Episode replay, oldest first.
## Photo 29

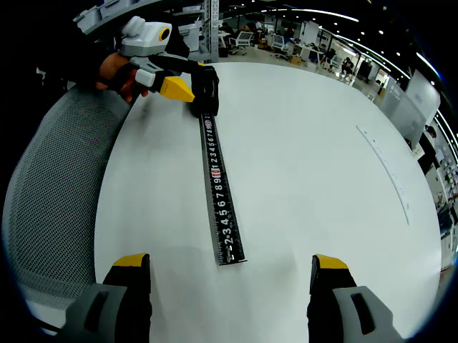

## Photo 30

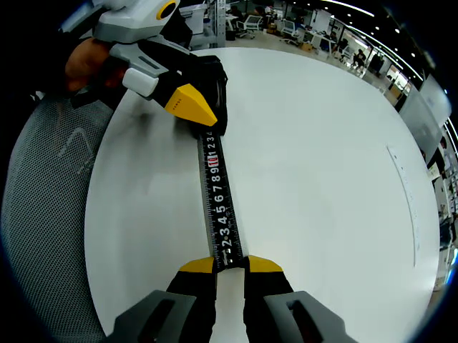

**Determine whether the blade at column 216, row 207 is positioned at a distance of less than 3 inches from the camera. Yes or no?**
no

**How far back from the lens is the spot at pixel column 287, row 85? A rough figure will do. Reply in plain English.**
Depth: 9 inches.

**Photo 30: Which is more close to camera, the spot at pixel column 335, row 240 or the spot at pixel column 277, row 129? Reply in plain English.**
I'd say the spot at pixel column 335, row 240.

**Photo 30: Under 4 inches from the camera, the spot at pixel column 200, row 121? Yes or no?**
no

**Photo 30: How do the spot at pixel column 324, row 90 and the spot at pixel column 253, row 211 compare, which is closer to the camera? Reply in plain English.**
The nearer one is the spot at pixel column 253, row 211.

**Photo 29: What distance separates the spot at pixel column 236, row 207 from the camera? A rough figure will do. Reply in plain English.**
Close to 7 inches.

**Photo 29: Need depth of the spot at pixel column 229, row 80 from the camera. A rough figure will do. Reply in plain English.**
13 inches.

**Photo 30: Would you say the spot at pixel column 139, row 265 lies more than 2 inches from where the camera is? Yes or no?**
yes

